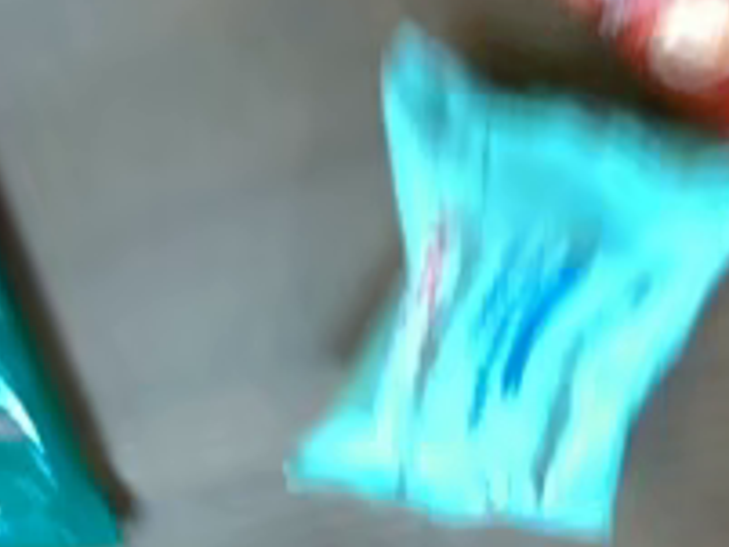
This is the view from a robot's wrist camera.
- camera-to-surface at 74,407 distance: 339mm
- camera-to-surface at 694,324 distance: 291mm
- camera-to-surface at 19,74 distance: 276mm
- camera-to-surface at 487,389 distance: 271mm
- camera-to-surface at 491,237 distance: 243mm
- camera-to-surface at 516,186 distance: 235mm
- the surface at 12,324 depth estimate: 309mm
